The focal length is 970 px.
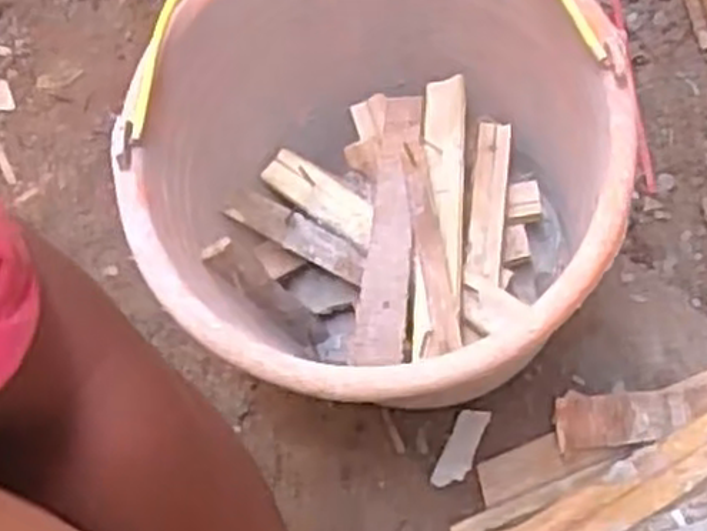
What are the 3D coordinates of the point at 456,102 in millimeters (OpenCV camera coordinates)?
(75, -119, 696)

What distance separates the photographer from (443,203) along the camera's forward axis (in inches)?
26.04

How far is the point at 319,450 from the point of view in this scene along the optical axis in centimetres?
69.4

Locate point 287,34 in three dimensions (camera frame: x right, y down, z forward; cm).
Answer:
(-4.6, -16.5, 69.2)

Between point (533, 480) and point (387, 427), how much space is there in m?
0.108

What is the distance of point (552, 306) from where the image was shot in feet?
1.582

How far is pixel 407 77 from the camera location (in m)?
0.719

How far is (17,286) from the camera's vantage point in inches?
11.46

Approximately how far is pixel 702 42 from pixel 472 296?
1.295 ft

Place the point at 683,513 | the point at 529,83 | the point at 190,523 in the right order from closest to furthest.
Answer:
the point at 190,523 < the point at 683,513 < the point at 529,83

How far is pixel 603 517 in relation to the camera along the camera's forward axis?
60.5 centimetres

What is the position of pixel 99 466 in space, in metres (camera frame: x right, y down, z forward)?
(-0.076, 0.059, 0.316)

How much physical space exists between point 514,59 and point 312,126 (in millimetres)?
166

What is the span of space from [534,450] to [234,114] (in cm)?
31.4

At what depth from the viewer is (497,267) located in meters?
0.676

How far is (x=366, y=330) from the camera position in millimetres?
644

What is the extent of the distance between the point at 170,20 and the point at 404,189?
18.9cm

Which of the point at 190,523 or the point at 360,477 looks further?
the point at 360,477

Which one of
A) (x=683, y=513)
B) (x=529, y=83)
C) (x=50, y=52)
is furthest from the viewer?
(x=50, y=52)

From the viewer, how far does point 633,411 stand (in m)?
0.627

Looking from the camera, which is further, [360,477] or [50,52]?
[50,52]

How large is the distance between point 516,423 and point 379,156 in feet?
0.688
